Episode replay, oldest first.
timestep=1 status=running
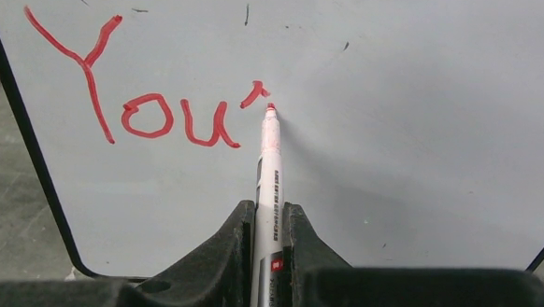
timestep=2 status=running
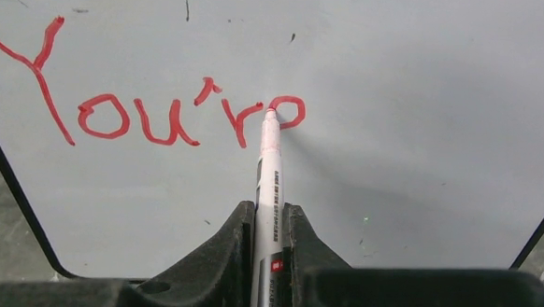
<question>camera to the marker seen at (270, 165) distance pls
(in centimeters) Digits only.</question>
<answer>15.3</answer>
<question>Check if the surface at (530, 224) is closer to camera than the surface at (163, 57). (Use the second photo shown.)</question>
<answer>no</answer>
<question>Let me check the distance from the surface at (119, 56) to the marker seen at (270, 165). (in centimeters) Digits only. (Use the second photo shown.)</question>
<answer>7.8</answer>
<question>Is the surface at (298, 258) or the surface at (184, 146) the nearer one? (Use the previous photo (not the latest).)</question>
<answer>surface at (298, 258)</answer>
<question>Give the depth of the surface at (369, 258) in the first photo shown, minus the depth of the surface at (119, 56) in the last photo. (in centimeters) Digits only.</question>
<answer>8.5</answer>
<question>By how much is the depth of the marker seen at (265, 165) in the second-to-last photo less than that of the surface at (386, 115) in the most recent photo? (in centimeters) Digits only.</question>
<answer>3.3</answer>
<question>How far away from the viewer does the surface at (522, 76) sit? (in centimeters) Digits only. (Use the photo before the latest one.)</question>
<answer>17.5</answer>
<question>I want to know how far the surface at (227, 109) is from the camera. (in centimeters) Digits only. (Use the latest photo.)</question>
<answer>18.5</answer>
